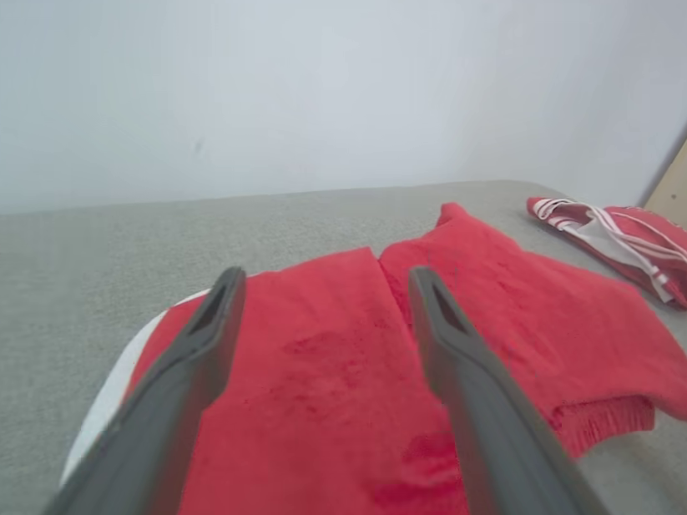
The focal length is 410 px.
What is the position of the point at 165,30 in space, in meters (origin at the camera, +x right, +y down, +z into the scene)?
(-0.181, -0.231, 0.398)

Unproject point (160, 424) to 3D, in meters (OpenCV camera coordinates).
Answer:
(-0.031, 0.028, 0.065)

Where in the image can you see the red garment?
(322, 401)

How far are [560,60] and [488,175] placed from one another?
21.9 centimetres

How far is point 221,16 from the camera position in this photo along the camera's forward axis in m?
0.419

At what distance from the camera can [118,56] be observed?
0.388 metres

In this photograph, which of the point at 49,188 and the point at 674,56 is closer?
the point at 49,188

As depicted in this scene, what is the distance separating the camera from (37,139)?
0.385 m

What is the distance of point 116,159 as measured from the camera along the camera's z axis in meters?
0.434

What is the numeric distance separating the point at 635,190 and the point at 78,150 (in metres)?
1.267

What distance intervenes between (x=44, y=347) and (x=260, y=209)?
0.707 feet

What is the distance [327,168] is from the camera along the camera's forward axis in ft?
1.922

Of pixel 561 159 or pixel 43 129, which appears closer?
pixel 43 129

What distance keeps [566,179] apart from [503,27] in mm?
419

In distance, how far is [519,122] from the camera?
2.406 feet

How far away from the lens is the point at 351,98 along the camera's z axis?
54.7 centimetres

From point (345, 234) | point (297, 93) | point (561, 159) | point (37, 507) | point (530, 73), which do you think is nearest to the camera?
point (37, 507)

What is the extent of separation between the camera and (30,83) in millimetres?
360
